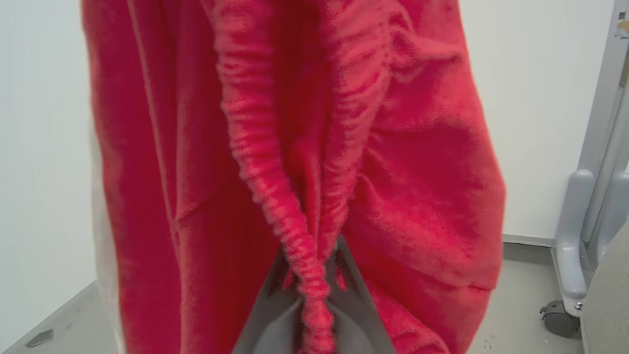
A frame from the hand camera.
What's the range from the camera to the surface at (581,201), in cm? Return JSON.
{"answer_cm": 72.7}
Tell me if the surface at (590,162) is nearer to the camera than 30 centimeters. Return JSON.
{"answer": false}
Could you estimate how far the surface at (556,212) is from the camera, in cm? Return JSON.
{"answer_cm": 76.5}
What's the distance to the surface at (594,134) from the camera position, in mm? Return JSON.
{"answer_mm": 693}
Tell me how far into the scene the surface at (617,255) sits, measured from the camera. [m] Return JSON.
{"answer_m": 0.472}
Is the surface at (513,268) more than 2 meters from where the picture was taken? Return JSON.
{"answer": false}
